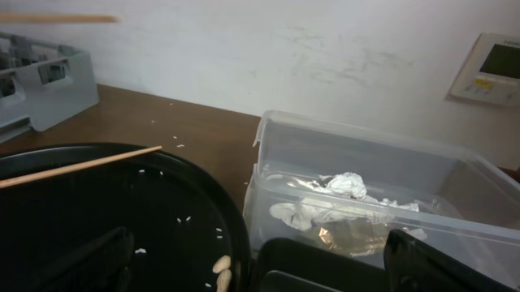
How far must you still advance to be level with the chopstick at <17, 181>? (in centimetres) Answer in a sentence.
Counting only the direction the gripper points, the chopstick at <17, 181> is ahead of the jaw tips by 19 cm.
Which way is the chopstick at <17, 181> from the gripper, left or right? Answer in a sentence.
Relative to the end effector, the chopstick at <17, 181> falls on the left.
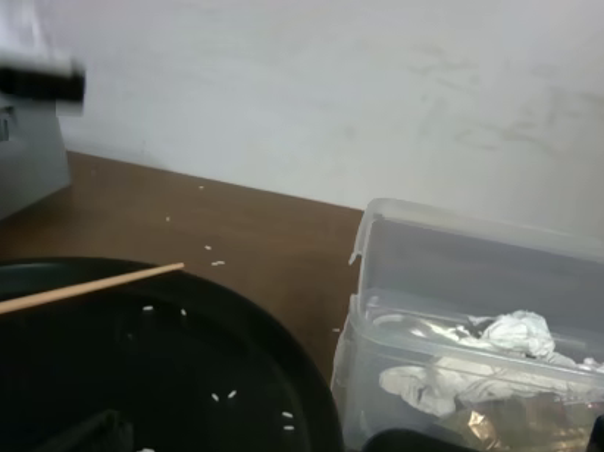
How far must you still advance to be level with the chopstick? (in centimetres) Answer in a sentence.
Counting only the direction the gripper points, the chopstick is ahead of the jaw tips by 23 cm.
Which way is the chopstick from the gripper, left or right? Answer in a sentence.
Relative to the end effector, the chopstick falls on the left.
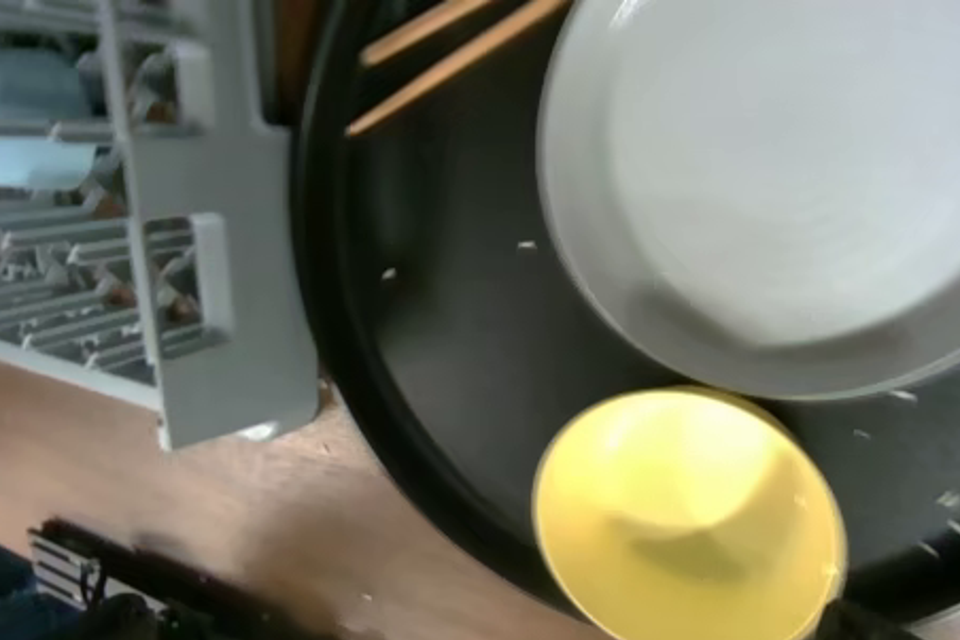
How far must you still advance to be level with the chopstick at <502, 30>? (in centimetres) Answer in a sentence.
Counting only the direction the gripper points, the chopstick at <502, 30> is ahead of the jaw tips by 25 cm.
